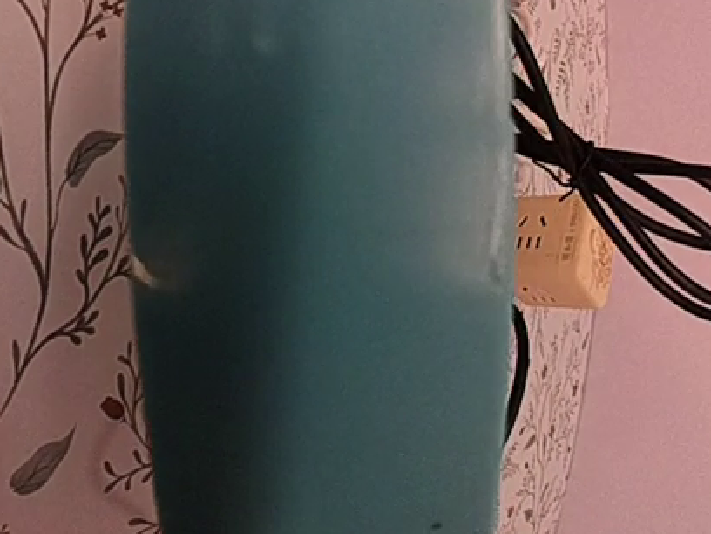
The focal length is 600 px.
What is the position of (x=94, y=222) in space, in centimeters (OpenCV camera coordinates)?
(-8.7, -1.4, 18.5)

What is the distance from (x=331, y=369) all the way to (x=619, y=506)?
722 millimetres

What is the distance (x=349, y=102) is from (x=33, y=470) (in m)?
0.19

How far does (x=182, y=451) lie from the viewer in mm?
47

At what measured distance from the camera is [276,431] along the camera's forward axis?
0.152 ft

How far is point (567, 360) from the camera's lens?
60.0cm

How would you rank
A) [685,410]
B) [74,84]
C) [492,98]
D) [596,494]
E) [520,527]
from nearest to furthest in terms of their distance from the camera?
[492,98] < [74,84] < [520,527] < [685,410] < [596,494]

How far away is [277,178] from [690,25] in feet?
2.48

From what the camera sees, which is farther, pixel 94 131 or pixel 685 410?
pixel 685 410

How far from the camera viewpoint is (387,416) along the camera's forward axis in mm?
47

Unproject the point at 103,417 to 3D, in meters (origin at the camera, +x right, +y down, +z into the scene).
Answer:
(-0.088, 0.055, 0.194)

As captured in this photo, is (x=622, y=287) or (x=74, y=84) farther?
(x=622, y=287)

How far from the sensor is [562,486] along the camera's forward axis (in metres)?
0.66

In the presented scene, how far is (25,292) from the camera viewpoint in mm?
168

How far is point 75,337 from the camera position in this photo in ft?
0.60

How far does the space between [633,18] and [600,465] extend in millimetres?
551

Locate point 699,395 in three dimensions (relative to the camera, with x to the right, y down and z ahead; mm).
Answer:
(388, 149, 586)

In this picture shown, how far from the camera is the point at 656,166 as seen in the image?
0.17 meters

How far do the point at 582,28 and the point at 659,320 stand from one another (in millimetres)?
339

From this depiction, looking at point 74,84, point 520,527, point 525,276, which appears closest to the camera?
point 74,84

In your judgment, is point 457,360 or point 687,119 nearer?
point 457,360

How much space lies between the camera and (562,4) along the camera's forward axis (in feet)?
1.75
